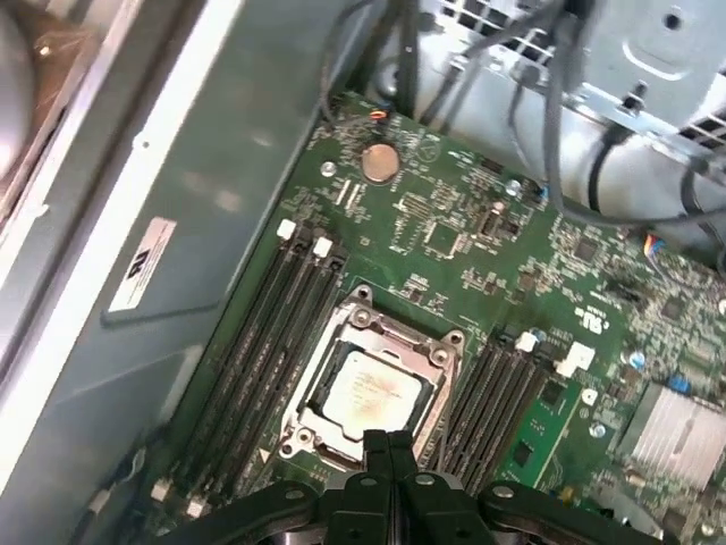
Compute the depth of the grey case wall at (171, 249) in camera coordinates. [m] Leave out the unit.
0.148
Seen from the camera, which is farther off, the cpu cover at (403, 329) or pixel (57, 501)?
cpu cover at (403, 329)
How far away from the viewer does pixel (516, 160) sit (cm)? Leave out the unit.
25.8
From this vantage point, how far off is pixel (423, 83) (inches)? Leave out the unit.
10.3
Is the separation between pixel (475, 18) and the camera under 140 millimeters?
No
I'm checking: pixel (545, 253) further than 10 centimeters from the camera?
Yes
